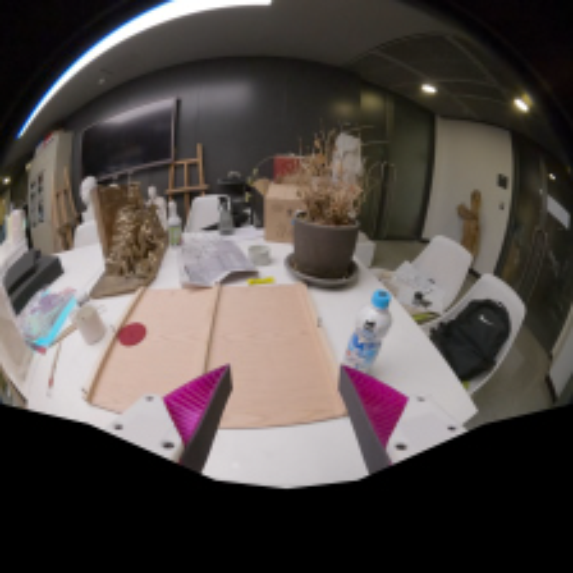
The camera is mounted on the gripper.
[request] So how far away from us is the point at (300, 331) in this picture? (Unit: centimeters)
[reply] 54.5 centimeters
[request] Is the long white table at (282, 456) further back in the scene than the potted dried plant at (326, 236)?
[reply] Nope
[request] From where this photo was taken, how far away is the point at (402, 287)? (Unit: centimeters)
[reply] 125.7 centimeters
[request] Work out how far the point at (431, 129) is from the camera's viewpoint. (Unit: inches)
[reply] 102.3 inches
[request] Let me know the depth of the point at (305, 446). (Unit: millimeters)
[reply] 297 millimeters
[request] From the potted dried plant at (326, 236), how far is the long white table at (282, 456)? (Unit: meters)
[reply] 0.574 meters
